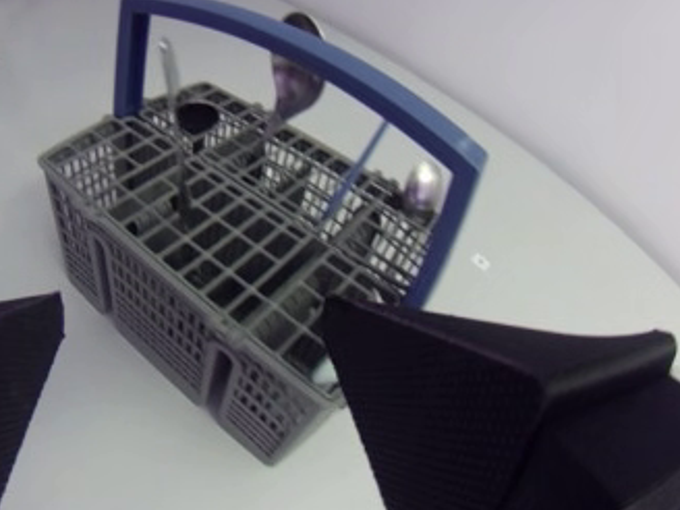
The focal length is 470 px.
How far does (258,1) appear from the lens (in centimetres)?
80.4

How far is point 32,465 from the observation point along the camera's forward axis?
0.223 meters

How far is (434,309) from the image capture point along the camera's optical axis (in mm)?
401

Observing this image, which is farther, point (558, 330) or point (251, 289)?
point (558, 330)

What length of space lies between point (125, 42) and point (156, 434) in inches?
9.53

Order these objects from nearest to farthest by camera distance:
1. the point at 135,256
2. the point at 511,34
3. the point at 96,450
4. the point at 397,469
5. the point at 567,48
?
the point at 397,469 → the point at 135,256 → the point at 96,450 → the point at 567,48 → the point at 511,34

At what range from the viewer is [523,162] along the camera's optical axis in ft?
2.015

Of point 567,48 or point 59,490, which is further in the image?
point 567,48

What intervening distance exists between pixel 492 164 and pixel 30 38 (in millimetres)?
690

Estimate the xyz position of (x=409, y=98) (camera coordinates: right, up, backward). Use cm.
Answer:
(2.9, 5.9, -17.8)

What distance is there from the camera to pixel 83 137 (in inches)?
10.04

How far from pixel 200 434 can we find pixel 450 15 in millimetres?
645

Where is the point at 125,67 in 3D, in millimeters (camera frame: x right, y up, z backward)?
(-124, 111, -242)

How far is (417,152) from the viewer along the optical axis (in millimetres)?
556

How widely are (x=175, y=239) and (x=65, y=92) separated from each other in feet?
1.261

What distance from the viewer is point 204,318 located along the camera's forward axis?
20.7 centimetres

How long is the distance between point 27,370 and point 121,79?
23.0 cm

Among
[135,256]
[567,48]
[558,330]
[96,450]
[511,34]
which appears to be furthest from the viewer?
[511,34]

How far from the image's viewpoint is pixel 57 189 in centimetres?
24.1

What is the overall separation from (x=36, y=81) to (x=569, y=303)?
671mm

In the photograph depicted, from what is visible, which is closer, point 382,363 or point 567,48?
point 382,363

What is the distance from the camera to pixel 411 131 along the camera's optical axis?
17.6 centimetres

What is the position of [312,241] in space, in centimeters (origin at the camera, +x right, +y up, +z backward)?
(-1.5, 0.7, -24.6)
